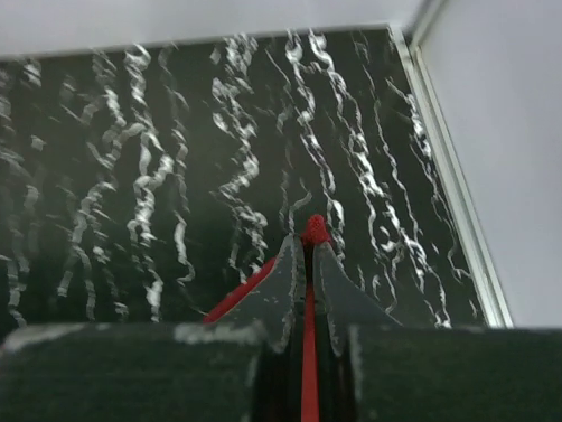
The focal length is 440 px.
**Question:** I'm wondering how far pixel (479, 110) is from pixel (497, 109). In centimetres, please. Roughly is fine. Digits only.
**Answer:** 4

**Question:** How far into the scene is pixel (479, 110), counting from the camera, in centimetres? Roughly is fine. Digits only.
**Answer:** 55

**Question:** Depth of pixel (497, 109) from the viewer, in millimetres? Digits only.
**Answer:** 512

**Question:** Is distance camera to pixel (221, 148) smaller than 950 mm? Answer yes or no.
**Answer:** yes

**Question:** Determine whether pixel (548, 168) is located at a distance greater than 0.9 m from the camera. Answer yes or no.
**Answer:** no

